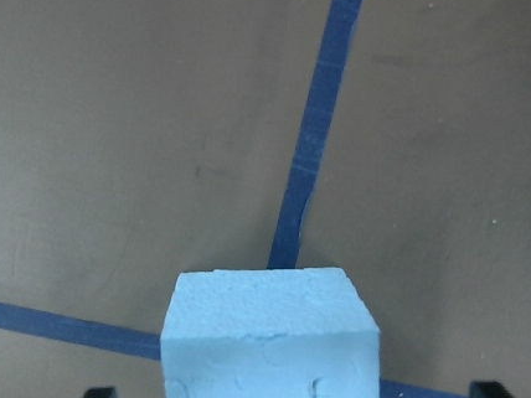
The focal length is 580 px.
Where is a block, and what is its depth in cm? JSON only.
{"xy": [271, 351], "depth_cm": 15.1}
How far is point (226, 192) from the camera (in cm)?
20.1
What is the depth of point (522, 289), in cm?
21.0
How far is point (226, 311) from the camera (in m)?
0.167
